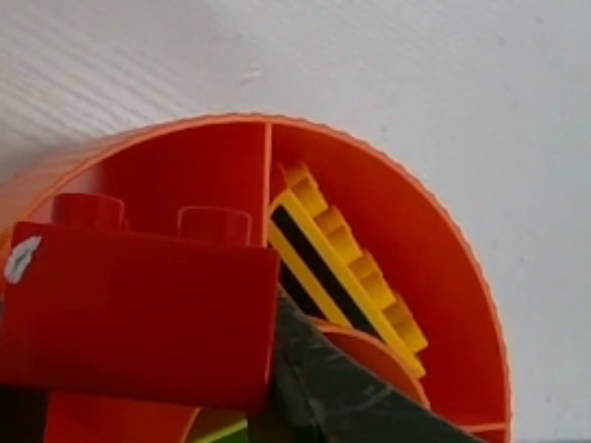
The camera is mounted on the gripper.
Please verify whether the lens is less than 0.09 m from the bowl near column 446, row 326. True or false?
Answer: false
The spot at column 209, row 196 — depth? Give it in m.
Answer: 0.194 m
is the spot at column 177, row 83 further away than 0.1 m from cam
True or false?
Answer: true
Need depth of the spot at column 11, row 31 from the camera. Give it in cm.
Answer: 24.8 cm
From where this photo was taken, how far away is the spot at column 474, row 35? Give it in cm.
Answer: 33.9 cm
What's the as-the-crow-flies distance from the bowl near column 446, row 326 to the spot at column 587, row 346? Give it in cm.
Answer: 16.9 cm
